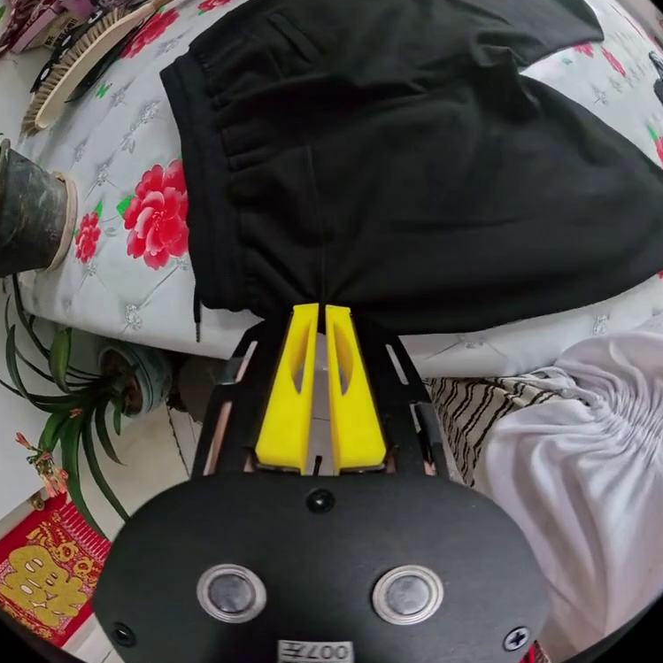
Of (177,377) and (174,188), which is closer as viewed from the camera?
(174,188)

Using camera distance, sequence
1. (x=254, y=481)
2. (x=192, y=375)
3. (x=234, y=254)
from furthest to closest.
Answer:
(x=192, y=375) → (x=234, y=254) → (x=254, y=481)

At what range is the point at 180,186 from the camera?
0.223 m

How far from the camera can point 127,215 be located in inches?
9.30

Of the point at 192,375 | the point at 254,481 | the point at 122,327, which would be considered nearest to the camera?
the point at 254,481

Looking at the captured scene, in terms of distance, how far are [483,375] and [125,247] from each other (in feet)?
1.504

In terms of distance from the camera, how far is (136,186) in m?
0.227

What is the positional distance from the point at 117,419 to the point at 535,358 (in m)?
1.020

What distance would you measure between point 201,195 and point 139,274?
137 millimetres

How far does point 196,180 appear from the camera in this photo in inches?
7.60

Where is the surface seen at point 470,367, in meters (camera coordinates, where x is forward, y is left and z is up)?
(0.234, -0.142, -0.039)

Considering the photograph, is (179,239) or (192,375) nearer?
(179,239)

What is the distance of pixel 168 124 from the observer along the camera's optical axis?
203mm

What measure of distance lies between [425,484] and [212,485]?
51mm

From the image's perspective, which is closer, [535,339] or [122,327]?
[535,339]

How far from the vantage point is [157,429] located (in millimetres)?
1393

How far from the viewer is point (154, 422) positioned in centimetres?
137.4

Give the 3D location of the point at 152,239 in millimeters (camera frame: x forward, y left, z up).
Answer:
(237, 212, 105)

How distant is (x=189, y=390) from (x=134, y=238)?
2.513ft

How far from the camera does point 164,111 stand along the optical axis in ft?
0.651

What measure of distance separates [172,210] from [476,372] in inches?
15.01

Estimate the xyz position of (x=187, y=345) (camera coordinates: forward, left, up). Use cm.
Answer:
(26.9, 17.2, -1.9)

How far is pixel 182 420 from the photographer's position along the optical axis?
1492 millimetres
